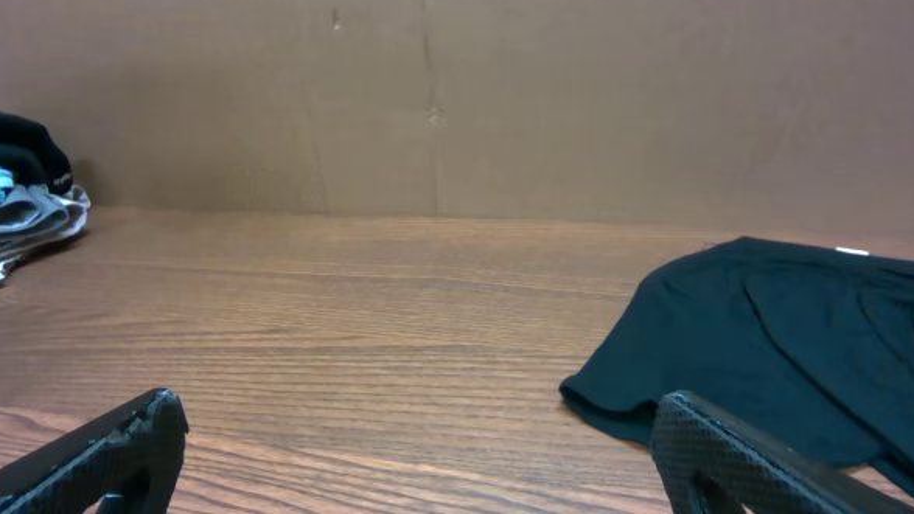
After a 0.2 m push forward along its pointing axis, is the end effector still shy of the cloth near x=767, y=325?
Yep.
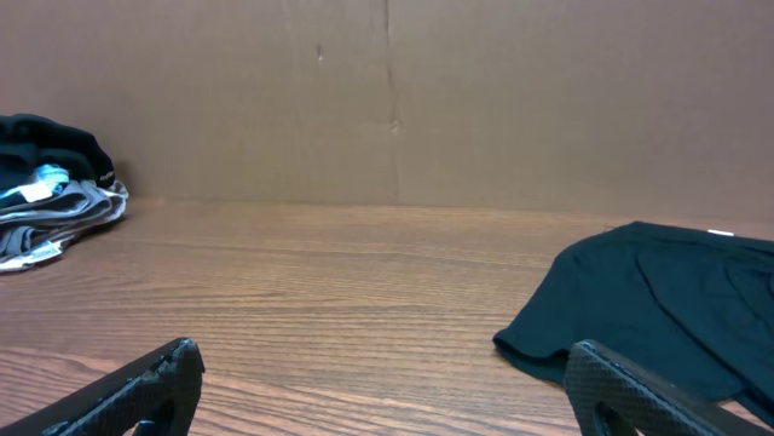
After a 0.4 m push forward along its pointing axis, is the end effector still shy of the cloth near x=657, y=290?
Nope.
